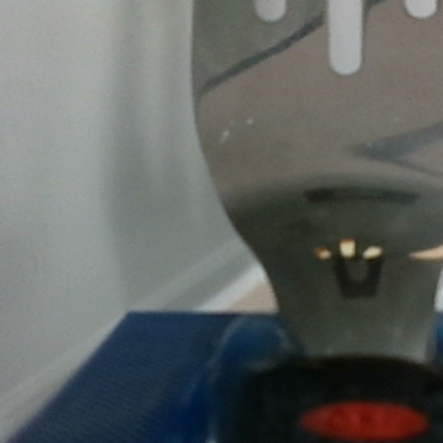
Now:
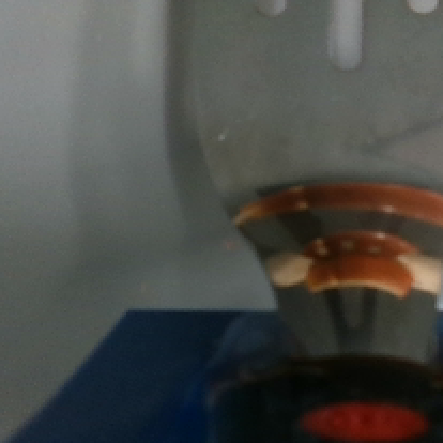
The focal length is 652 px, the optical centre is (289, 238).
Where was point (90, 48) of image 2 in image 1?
out of view
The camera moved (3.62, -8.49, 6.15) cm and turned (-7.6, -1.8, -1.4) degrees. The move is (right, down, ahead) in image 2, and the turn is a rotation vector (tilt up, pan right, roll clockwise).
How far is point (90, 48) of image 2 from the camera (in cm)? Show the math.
In image 1: out of view, so can't triangulate
Estimated depth ≈ 11.3 cm
